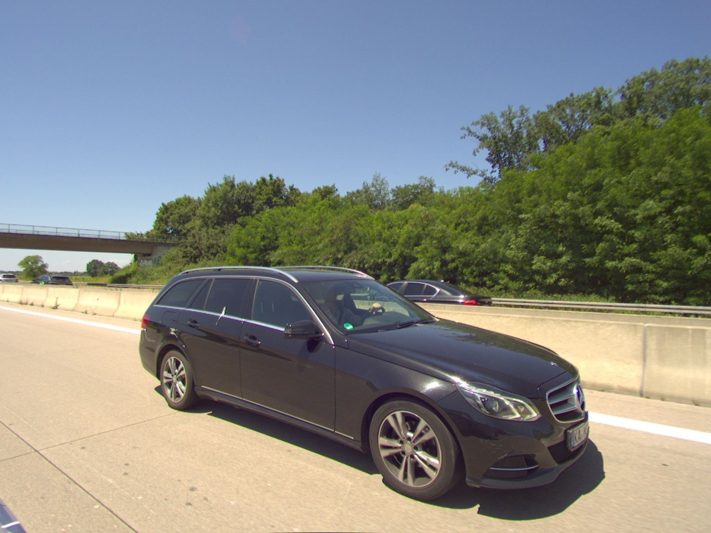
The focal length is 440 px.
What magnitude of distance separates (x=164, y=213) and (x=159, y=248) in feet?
44.0

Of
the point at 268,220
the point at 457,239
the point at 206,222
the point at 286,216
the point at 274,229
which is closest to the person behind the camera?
the point at 457,239

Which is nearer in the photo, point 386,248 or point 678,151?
point 678,151

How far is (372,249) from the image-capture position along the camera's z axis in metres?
36.4

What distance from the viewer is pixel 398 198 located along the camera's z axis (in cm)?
7655

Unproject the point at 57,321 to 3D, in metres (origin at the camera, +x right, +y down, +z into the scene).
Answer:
(-9.10, 1.63, 12.94)

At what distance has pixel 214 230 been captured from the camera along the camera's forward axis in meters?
60.2

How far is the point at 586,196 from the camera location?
1036 inches

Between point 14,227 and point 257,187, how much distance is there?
31.4 metres

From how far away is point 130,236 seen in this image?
70612 millimetres

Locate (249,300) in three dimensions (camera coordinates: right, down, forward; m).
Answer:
(-1.52, 0.47, 6.27)

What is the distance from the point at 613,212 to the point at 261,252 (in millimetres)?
33102

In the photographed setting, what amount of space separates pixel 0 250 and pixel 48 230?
666cm

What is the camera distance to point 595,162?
2660 centimetres

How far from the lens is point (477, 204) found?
32.1m

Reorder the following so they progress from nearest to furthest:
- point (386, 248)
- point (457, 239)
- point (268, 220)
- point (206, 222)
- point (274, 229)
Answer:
1. point (457, 239)
2. point (386, 248)
3. point (274, 229)
4. point (268, 220)
5. point (206, 222)

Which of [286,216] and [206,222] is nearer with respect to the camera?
[286,216]

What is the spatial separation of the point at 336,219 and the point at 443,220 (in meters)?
13.7

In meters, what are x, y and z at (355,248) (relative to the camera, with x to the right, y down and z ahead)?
(-0.03, -1.53, 38.66)

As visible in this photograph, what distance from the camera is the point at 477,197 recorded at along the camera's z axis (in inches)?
1276

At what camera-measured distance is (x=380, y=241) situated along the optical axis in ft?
129

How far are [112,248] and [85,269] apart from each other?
6105 cm
